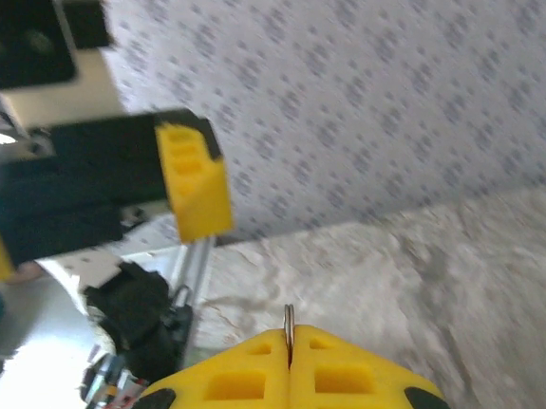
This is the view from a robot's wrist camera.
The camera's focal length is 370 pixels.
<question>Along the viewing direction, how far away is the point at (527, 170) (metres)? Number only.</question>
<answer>0.715</answer>
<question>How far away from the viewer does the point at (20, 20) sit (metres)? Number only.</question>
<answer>0.153</answer>
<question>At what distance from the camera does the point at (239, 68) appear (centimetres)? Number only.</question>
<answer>61.9</answer>
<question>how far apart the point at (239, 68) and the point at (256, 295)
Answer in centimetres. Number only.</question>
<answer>37.1</answer>
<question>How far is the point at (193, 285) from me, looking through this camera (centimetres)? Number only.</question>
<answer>63.2</answer>
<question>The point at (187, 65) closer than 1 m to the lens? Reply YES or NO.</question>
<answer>YES</answer>
